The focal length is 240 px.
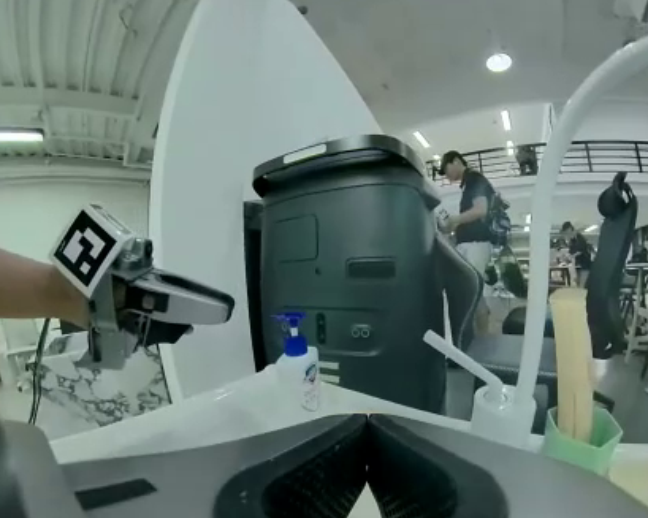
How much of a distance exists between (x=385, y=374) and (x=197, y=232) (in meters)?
0.641

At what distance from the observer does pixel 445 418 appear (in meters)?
0.241

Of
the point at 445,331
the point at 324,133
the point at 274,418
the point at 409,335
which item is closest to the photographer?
the point at 274,418

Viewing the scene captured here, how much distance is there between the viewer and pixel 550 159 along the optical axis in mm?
118

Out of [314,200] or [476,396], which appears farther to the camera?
[314,200]

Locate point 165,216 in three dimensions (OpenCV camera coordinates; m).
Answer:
(-0.415, -0.120, 0.596)

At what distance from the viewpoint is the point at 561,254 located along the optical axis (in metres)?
3.328

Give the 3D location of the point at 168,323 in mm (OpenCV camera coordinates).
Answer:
(-181, 68, 253)

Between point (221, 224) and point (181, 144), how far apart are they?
0.828 feet

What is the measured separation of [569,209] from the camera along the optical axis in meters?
3.555

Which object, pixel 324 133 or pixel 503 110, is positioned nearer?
pixel 324 133

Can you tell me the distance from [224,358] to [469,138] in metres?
6.725

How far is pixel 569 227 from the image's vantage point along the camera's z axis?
3.424 meters

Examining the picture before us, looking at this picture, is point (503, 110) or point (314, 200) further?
point (503, 110)

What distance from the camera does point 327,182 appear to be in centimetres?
66.3

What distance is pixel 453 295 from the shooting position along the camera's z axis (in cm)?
61.4

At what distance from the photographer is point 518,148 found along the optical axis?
4354 millimetres

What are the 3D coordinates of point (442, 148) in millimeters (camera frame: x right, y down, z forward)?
(2937, -2972, 5554)

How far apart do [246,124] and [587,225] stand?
20.331ft

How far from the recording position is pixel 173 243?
23.83 inches

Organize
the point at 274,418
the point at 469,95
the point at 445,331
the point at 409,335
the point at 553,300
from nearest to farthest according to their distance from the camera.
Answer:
the point at 553,300 → the point at 274,418 → the point at 409,335 → the point at 445,331 → the point at 469,95

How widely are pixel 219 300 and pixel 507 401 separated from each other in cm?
30.3

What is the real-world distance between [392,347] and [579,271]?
4.877 metres
